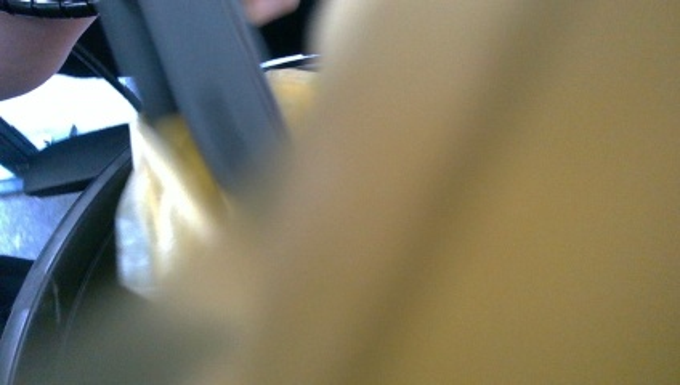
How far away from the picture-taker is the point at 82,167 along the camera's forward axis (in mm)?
432

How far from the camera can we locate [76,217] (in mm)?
135

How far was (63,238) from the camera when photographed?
0.128m

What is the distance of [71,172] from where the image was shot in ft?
1.412

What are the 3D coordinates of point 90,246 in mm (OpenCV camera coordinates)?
(-98, 21, 137)

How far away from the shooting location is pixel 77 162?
43.7 cm

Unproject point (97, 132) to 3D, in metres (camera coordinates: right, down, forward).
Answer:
(-0.321, -0.079, 0.459)

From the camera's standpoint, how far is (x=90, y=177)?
16.66 inches

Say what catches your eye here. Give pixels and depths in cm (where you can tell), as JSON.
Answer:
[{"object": "bag", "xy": [481, 199]}, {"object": "bucket", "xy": [55, 265], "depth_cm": 12.2}]

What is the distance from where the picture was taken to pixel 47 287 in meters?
0.118

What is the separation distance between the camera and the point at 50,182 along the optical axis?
1.403 feet
